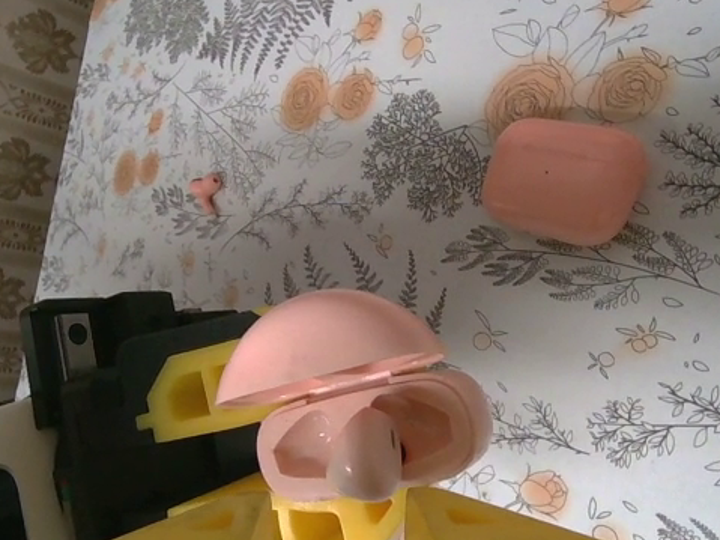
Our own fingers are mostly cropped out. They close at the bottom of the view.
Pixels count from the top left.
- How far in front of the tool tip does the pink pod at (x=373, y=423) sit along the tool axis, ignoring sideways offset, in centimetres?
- 1.8 centimetres
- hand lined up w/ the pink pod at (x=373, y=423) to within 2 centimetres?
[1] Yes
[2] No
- 1
